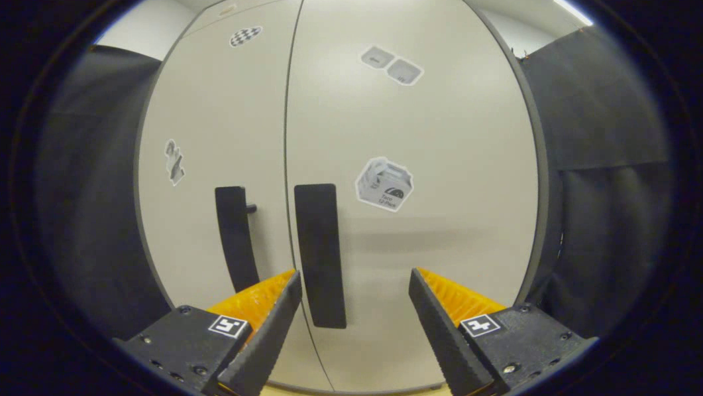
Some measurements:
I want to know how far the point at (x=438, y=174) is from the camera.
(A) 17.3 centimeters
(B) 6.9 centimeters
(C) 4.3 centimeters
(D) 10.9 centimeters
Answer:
A
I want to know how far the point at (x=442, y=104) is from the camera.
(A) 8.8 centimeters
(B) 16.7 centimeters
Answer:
B
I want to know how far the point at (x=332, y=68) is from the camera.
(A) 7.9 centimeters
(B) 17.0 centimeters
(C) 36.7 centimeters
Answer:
B
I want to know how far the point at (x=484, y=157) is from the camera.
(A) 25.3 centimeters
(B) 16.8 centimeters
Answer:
B
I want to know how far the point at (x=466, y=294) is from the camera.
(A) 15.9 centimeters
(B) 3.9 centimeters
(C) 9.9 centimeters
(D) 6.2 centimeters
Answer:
C
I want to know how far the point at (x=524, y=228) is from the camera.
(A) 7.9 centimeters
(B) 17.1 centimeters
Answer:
B
